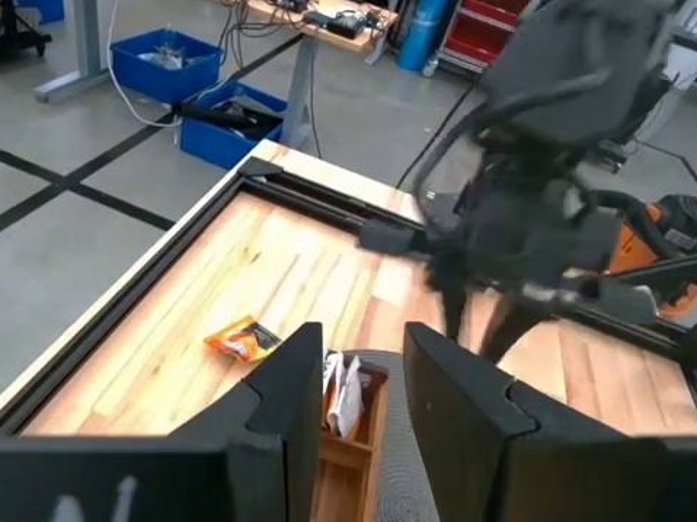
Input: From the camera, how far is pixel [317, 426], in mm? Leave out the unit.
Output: 90
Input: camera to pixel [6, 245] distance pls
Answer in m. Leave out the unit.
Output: 1.564
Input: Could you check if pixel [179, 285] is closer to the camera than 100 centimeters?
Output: Yep.
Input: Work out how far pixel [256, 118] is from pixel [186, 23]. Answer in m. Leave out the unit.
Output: 1.548
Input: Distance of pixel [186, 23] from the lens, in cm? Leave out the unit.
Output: 334.0
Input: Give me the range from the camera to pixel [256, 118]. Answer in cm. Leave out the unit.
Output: 238.0
